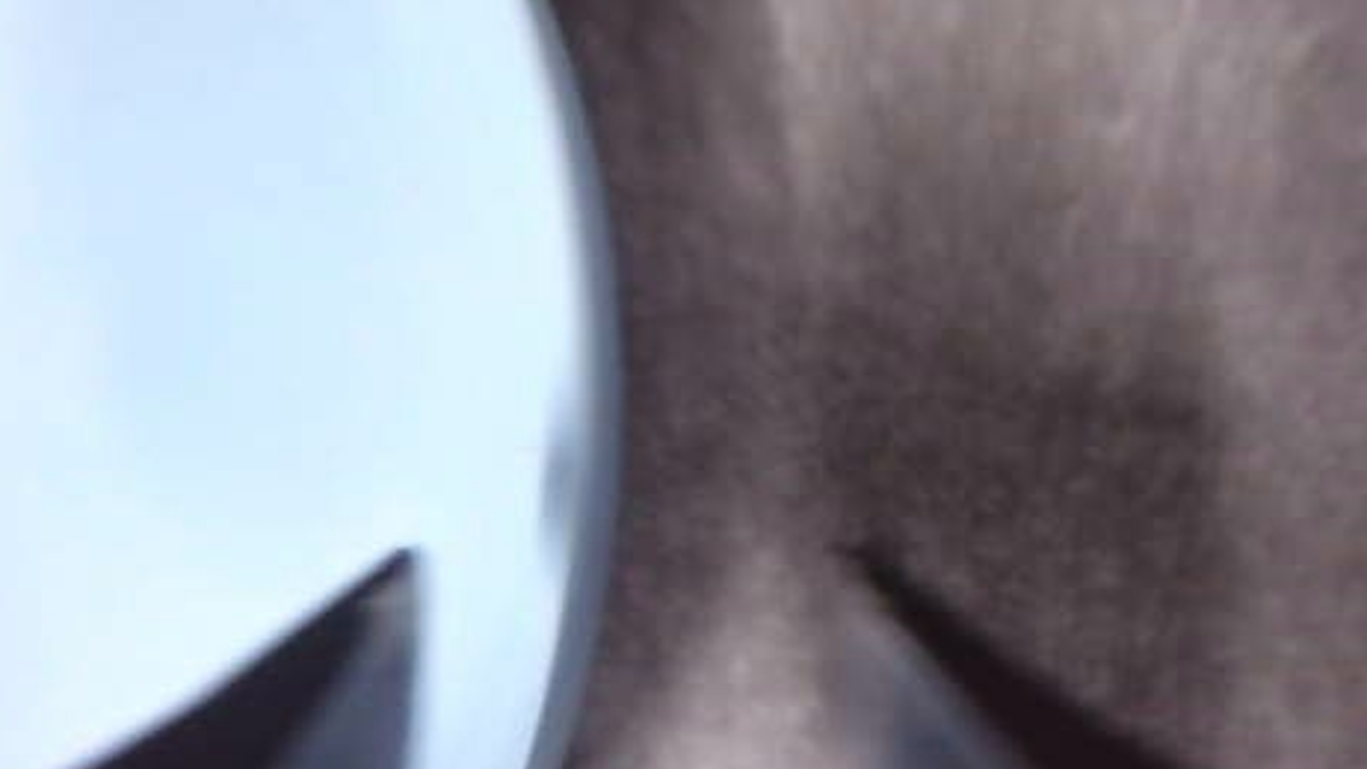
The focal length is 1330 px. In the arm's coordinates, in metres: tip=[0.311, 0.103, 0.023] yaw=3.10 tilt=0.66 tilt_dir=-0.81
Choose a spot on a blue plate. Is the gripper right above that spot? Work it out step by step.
Blue plate: at (110, 208)
Where the gripper would land: (719, 563)
Gap right in the image ≈ -0.094 m
Gap up in the image ≈ 0.046 m
Image right, in the arm's axes = (cos(yaw), sin(yaw)) = (cos(3.10), sin(3.10)) = (-0.999, 0.042)
Image up, in the arm's axes = (-sin(yaw), cos(yaw)) = (-0.042, -0.999)
Move = gap right × image right + gap up × image up = -0.094 × (-0.999, 0.042) + 0.046 × (-0.042, -0.999) = (0.092, -0.050) m
Goal = tip + move = (0.311, 0.103) + (0.092, -0.050) = (0.403, 0.053) m
Distance to move = √(0.092² + (-0.050)²) = 0.105 m
Lined up (within 0.02 m)? 0.105 ≥ 0.02, so no
